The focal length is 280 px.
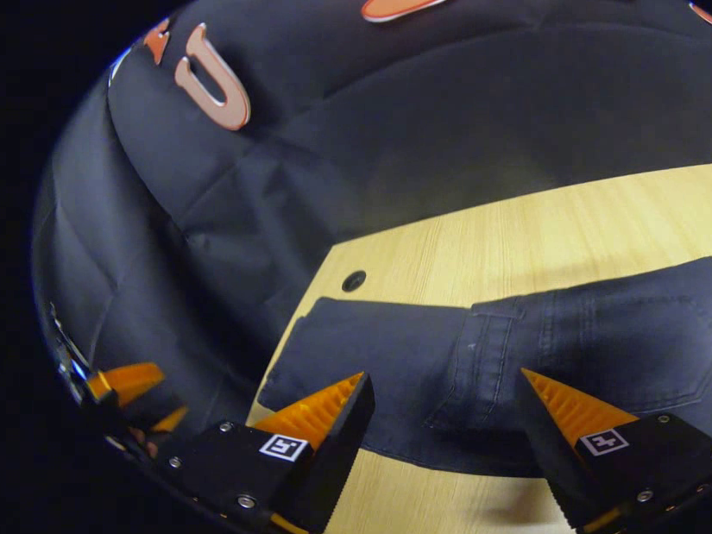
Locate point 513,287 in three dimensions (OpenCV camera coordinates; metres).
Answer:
(0.170, 0.027, 0.264)

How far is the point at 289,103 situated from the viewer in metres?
0.333

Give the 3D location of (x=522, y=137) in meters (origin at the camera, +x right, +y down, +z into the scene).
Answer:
(0.204, -0.197, 0.276)

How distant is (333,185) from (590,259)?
41.7cm

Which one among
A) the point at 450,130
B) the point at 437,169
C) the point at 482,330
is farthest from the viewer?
the point at 437,169

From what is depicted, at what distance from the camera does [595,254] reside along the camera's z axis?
219 mm

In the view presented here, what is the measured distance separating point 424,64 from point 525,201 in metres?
0.275

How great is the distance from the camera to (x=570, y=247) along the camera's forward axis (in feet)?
0.818

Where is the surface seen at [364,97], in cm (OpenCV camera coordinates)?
(-0.6, -24.7, 29.9)

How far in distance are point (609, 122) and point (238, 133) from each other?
58.3 cm

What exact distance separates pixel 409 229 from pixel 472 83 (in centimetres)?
30.9

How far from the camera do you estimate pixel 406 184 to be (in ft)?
1.379

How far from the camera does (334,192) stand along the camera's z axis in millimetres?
490

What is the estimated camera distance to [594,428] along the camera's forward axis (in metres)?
0.056

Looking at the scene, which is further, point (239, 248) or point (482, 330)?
point (239, 248)

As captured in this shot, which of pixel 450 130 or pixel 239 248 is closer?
pixel 450 130

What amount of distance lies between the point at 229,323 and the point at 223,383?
0.211 m

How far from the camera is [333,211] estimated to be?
0.540 meters

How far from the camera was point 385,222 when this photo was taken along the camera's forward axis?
523 millimetres

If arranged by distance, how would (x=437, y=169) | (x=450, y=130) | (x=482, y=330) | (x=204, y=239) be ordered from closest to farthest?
(x=482, y=330), (x=450, y=130), (x=437, y=169), (x=204, y=239)

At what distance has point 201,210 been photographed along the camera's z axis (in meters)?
0.572

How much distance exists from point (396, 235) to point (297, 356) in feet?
0.966
